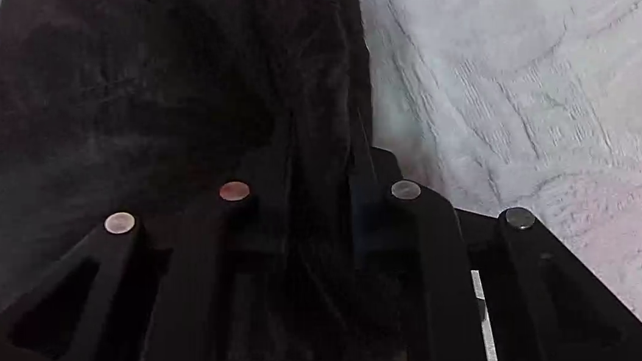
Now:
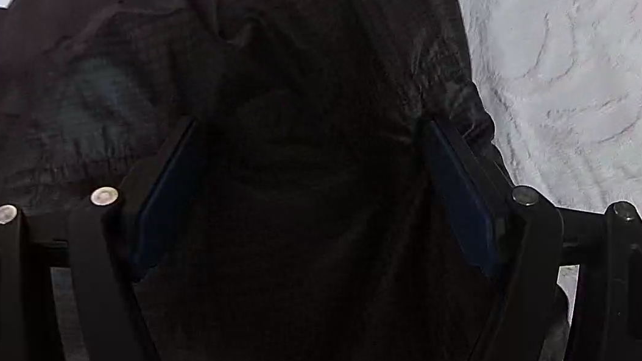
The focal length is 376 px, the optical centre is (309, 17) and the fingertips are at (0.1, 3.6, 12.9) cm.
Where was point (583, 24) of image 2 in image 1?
out of view
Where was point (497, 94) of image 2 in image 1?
[400, 26]
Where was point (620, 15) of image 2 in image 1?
out of view
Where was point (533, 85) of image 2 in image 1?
[439, 15]
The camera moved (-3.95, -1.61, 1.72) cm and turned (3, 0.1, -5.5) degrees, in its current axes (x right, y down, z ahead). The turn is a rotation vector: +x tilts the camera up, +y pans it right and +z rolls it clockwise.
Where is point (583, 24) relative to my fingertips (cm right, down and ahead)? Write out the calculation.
Match in image 1: out of view, so can't triangulate
Depth ≈ 14.1 cm
Right of the camera ≈ 12.8 cm
Down from the camera ≈ 0.3 cm
Offset = (right, down, depth) − fingertips = (12.8, 0.3, 14.1) − (0.1, 3.6, 12.9) = (12.7, -3.3, 1.2) cm
Would the fingertips close on that exact spot? no
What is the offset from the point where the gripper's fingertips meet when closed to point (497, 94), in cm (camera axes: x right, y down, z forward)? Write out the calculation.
Match in image 1: (400, 26)
Lens distortion: too large to triangulate
Depth ≈ 13.9 cm
Right of the camera ≈ 7.7 cm
Down from the camera ≈ 3.2 cm
Offset = (right, down, depth) − fingertips = (7.7, 3.2, 13.9) − (0.1, 3.6, 12.9) = (7.6, -0.4, 1.0) cm
Would the fingertips close on that exact spot? no
